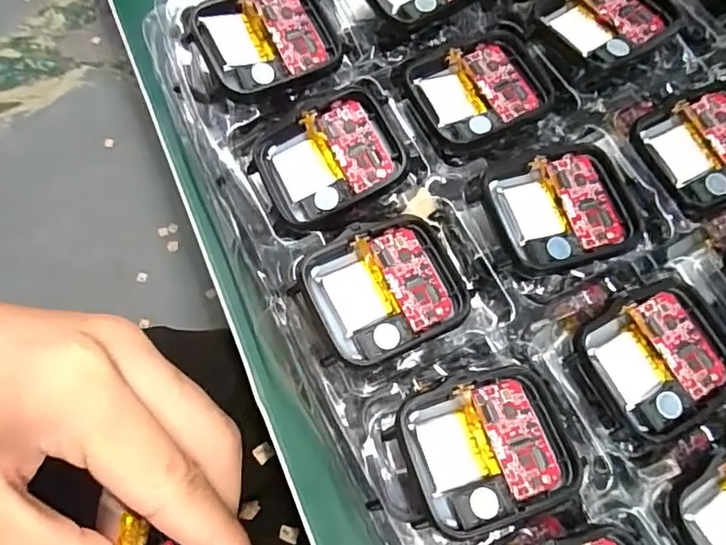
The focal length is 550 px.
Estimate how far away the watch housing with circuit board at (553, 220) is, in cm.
16.5
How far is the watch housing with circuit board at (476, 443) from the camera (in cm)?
14.5
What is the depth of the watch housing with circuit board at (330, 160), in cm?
17.2
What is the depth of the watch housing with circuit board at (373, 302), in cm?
15.7
